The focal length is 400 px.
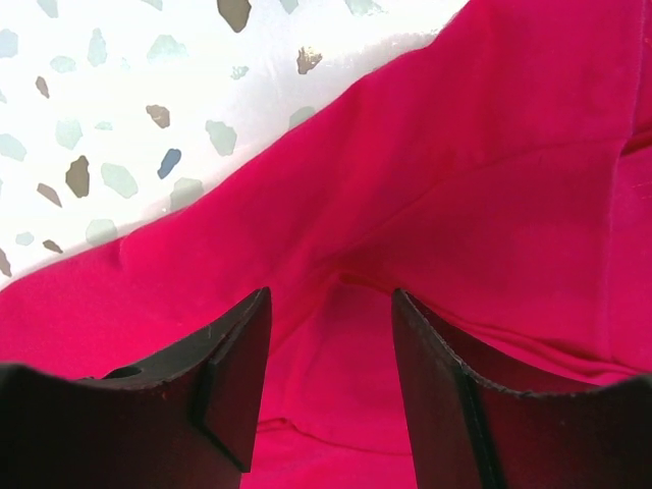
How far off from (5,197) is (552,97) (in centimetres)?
23.7

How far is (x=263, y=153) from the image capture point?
154 millimetres

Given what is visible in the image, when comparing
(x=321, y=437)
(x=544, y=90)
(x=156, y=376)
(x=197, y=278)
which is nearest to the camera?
(x=156, y=376)

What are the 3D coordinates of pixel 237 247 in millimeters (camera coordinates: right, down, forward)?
(-40, -2, 167)

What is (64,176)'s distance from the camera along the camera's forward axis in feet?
0.60

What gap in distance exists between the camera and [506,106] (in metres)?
0.13

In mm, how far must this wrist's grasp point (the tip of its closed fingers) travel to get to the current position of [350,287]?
23

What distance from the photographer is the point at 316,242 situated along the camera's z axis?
167 mm

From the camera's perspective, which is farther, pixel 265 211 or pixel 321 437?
pixel 321 437

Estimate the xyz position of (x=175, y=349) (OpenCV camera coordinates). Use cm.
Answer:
(-3.5, 2.2, 8.9)

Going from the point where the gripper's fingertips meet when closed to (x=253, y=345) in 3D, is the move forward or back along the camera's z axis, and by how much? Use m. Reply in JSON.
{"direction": "back", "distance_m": 0.036}

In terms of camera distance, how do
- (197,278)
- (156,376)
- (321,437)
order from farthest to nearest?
(321,437) > (197,278) > (156,376)

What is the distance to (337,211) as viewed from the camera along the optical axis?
0.16 m

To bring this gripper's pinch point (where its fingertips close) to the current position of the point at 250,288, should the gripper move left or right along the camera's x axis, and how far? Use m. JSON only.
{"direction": "left", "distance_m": 0.036}

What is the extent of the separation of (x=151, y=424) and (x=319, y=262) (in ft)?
0.40

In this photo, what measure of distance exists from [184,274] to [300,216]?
0.187 ft

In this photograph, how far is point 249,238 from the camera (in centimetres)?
16.6

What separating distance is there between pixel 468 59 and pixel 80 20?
0.482 feet

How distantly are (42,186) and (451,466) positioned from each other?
207 millimetres

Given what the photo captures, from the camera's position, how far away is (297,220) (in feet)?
0.54

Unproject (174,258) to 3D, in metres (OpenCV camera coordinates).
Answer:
(-0.068, 0.003, 0.169)

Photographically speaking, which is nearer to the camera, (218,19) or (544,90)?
(544,90)

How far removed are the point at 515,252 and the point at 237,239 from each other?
111 millimetres

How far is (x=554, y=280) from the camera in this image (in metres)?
0.16

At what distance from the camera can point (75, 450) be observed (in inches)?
1.68

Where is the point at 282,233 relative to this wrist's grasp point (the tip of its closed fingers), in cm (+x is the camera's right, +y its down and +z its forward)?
(-2.0, -2.5, 1.6)

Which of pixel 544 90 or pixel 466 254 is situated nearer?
pixel 544 90
